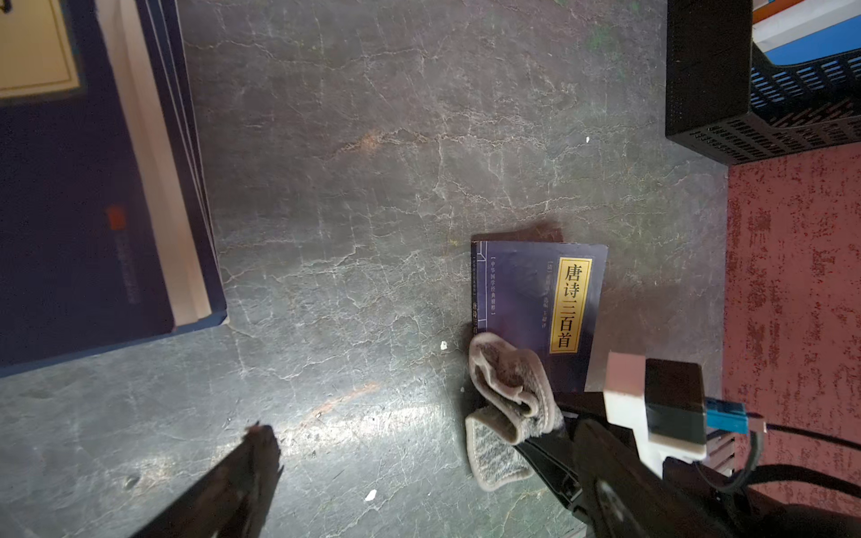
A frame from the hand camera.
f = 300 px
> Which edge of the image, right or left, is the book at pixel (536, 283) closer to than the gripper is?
right
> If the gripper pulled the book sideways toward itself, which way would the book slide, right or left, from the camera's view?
left
